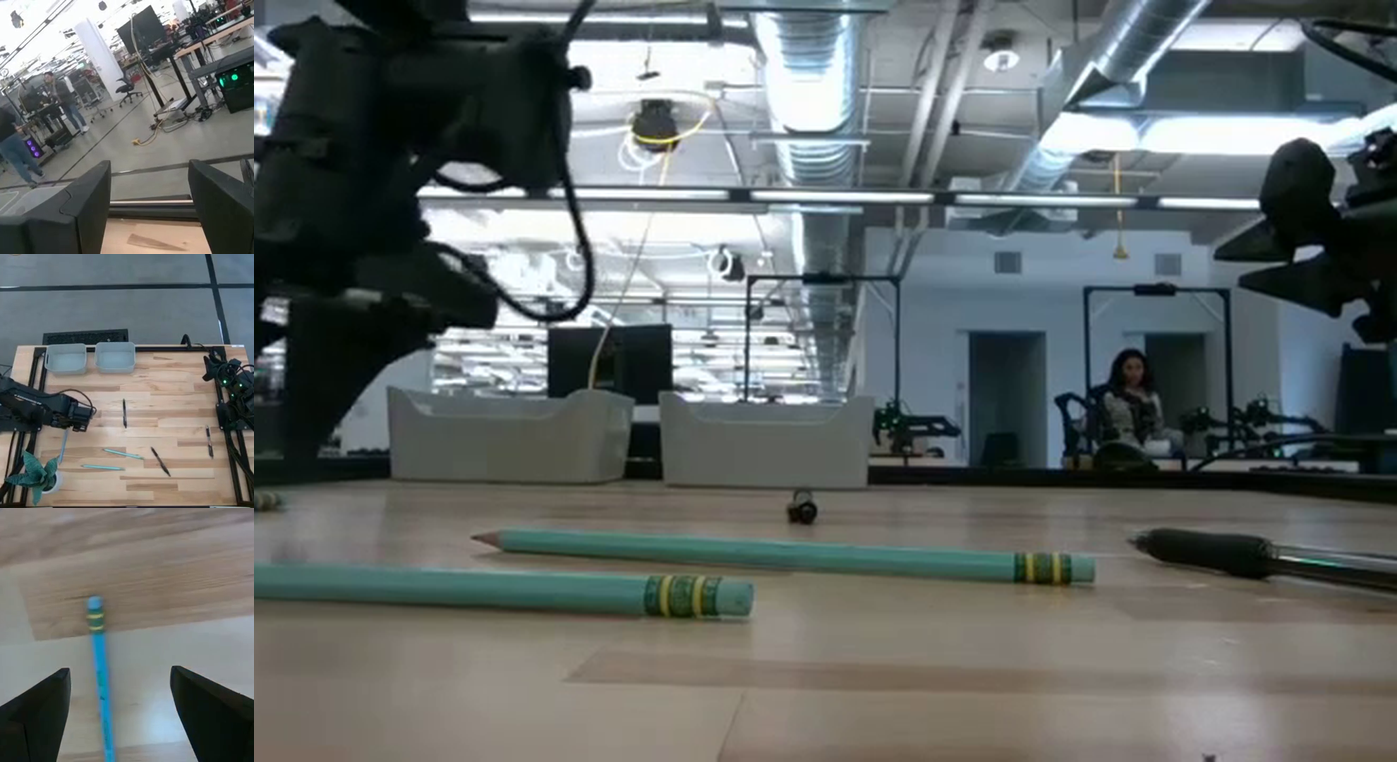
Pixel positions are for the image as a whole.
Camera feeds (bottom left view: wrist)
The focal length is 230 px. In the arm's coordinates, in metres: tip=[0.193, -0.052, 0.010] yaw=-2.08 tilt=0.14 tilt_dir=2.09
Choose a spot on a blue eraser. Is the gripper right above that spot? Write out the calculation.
Blue eraser: at (94, 602)
Where the gripper would land: (119, 651)
Offset right in the picture ≈ -0.013 m
Offset up in the picture ≈ 0.029 m
Picture right, in the arm's axes = (cos(yaw), sin(yaw)) = (cos(-2.08), sin(-2.08)) = (-0.487, -0.873)
Picture up, in the arm's axes = (-sin(yaw), cos(yaw)) = (0.873, -0.487)
Move = offset right * picture right + offset up * picture up = -0.013 * (-0.487, -0.873) + 0.029 * (0.873, -0.487) = (0.032, -0.003) m
Target = tip + move = (0.193, -0.052) + (0.032, -0.003) = (0.225, -0.055) m
Length of the move = sqrt(0.032^2 + (-0.003)^2) = 0.032 m
Lined up (within 0.02 m)? 0.032 >= 0.02, so no
